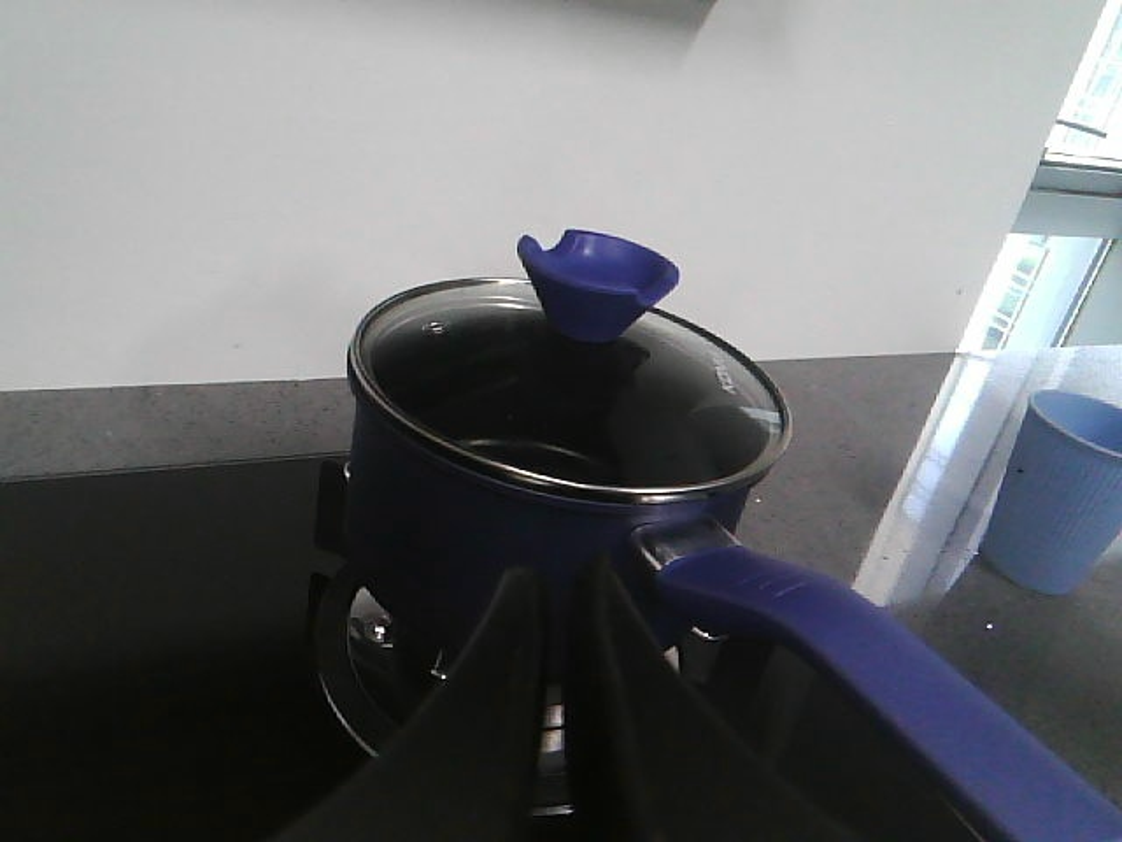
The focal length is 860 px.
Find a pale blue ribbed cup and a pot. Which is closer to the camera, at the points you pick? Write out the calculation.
Pale blue ribbed cup: pixel (1058, 513), depth: about 50.0 cm
Pot: pixel (493, 465), depth: about 26.1 cm
Comparison: 26.1 < 50.0
Closer to the camera: pot
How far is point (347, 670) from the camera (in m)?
0.35
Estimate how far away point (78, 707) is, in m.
0.33
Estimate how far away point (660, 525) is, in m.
0.27
